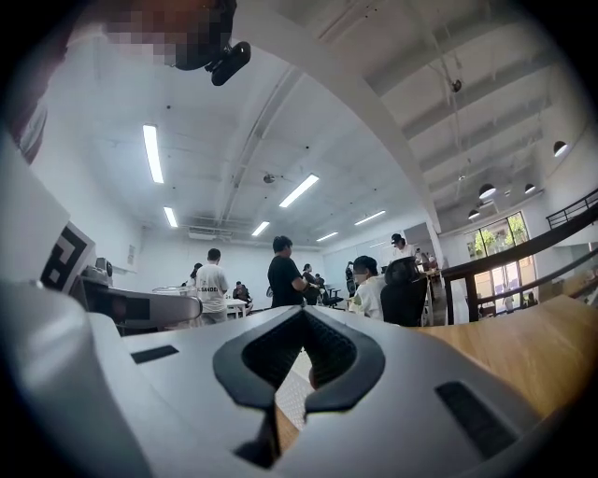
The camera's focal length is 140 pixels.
what is distance of pixel (235, 237) to the camera
5.21 m
what is distance of pixel (363, 211) to the camera
5.65 m
what is distance of pixel (296, 158) to the camera
2.86 m
what is distance of pixel (393, 191) to the camera
4.36 m
what is distance of pixel (221, 146) to the camera
2.07 m
what is distance of pixel (377, 148) to the camera
2.69 m
Tell me the distance between the camera and pixel (368, 235).
5.38 m
